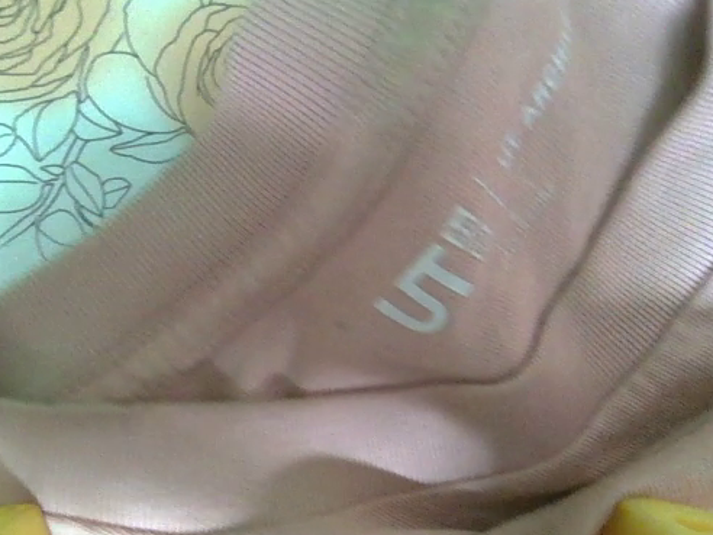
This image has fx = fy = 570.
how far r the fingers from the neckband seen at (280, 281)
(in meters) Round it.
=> About 0.04m straight-line.
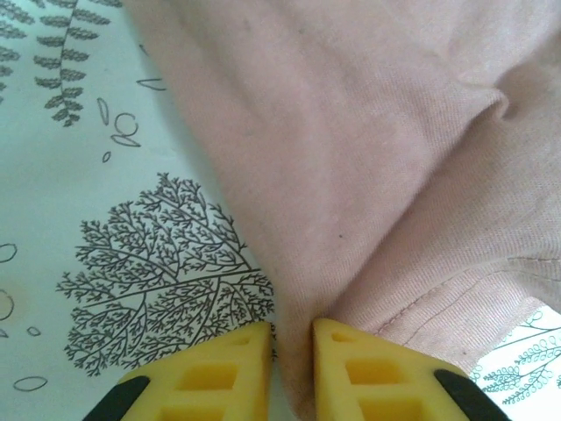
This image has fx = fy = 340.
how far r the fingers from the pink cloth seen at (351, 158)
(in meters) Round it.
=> About 0.05m straight-line.
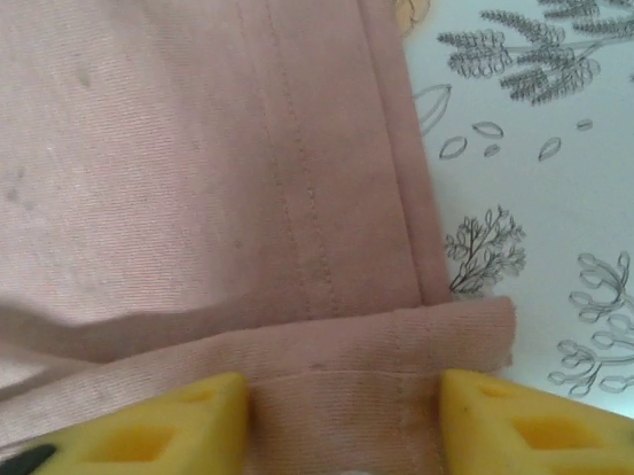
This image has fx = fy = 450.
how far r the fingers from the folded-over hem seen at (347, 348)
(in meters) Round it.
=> About 0.01m straight-line.
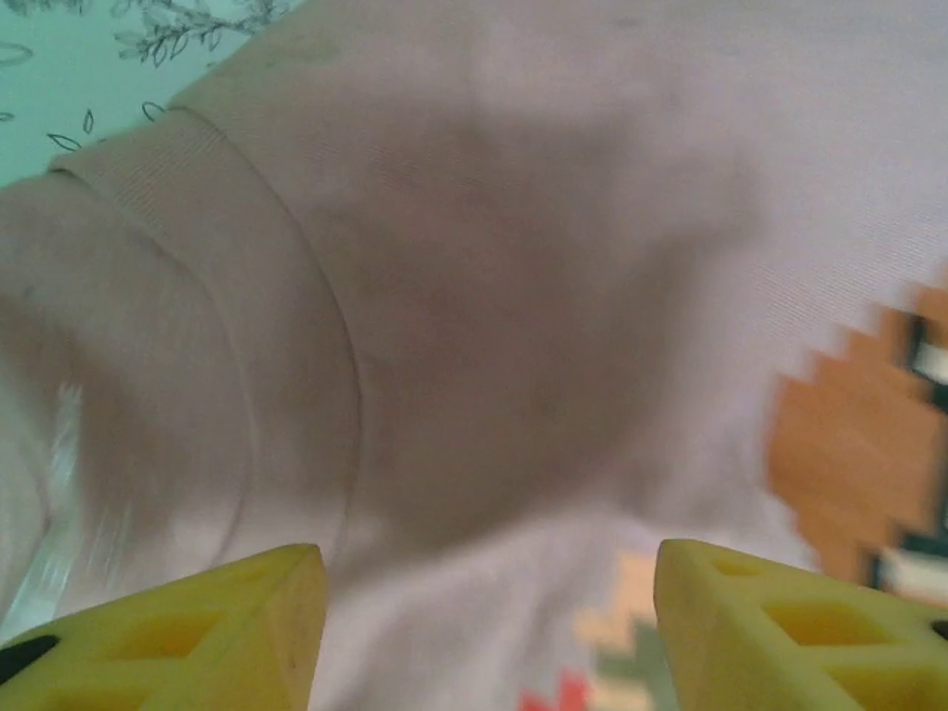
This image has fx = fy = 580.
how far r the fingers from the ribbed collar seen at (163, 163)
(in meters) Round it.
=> About 0.11m straight-line.
